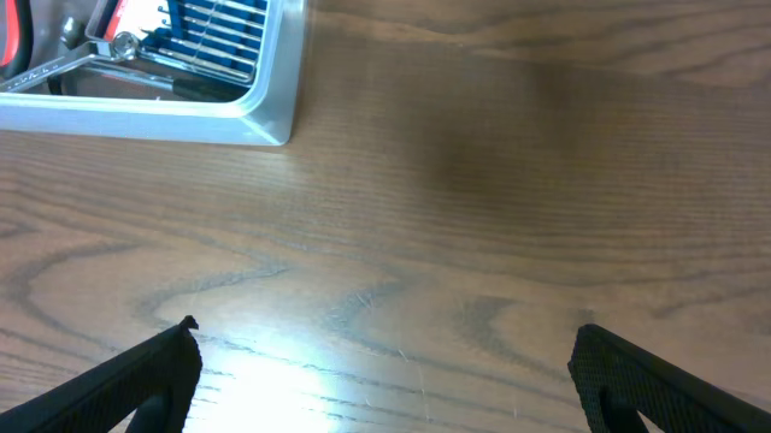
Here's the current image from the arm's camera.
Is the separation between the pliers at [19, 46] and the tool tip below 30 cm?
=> No
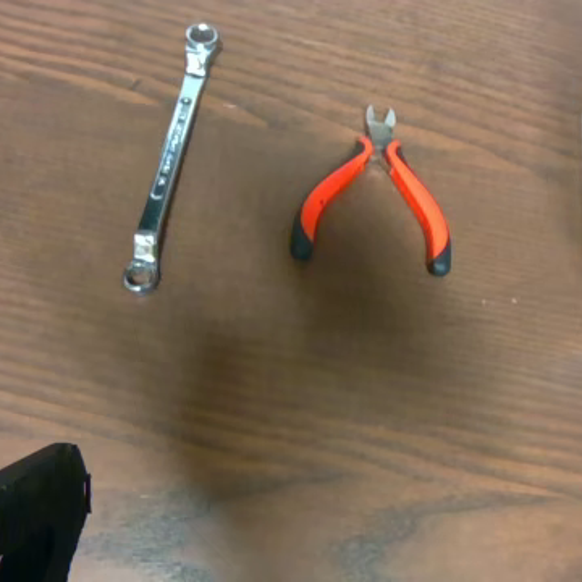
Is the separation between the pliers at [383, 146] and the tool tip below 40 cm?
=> Yes
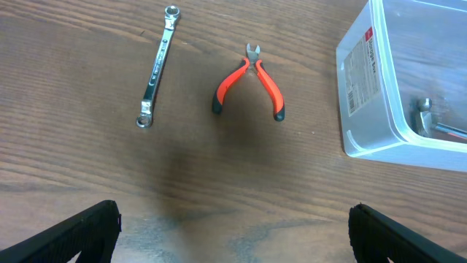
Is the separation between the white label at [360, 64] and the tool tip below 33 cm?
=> Yes
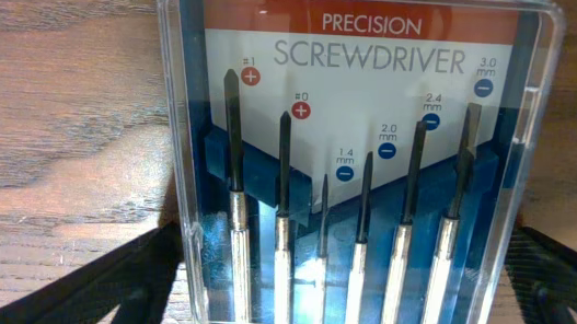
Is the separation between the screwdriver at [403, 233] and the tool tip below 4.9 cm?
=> Yes
